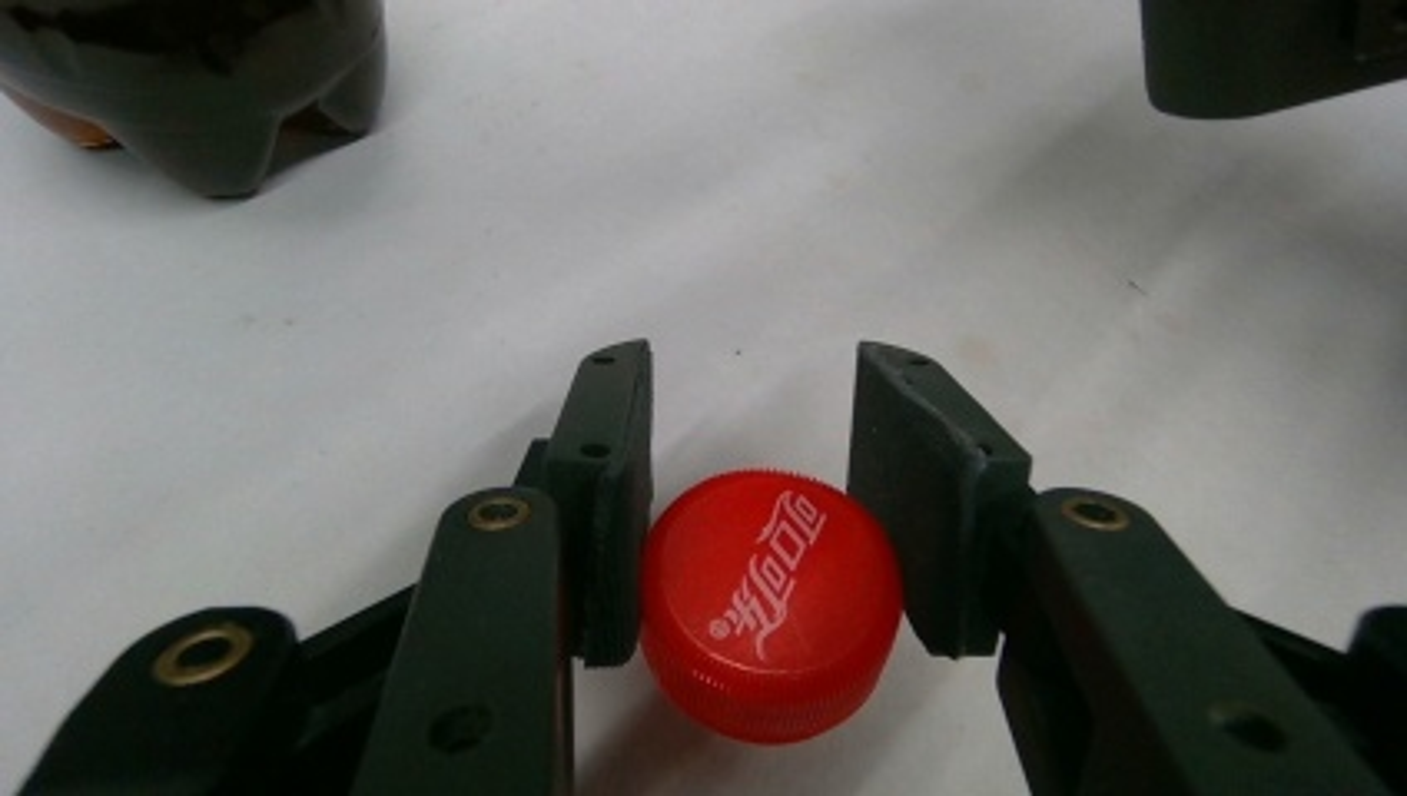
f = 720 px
Q: Camera distance of the red cap at (774, 601)?
A: 7.9 cm
Q: Wider than 1 cm? I mean the red cap at (774, 601).
A: yes
